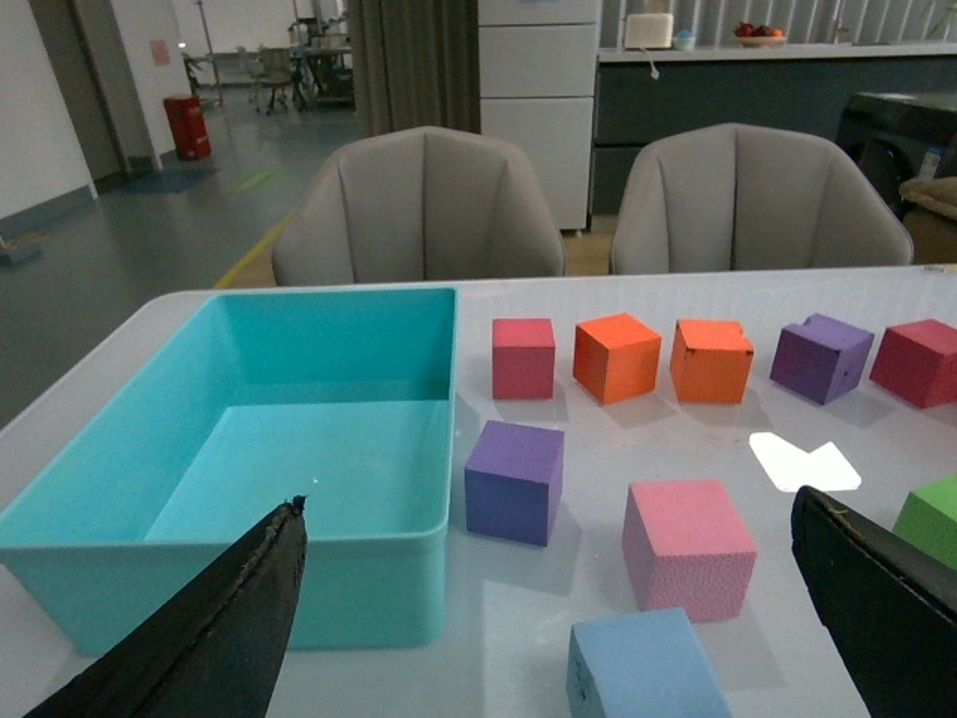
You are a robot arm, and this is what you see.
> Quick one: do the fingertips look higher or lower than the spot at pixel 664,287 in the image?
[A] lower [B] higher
[A] lower
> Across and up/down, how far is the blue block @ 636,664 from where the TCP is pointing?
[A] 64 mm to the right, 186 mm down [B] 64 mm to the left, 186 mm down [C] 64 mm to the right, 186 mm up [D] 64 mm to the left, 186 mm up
[A] 64 mm to the right, 186 mm down
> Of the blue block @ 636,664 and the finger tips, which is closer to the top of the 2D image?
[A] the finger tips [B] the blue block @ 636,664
[A] the finger tips
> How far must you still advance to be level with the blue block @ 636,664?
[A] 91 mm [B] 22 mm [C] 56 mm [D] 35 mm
[A] 91 mm
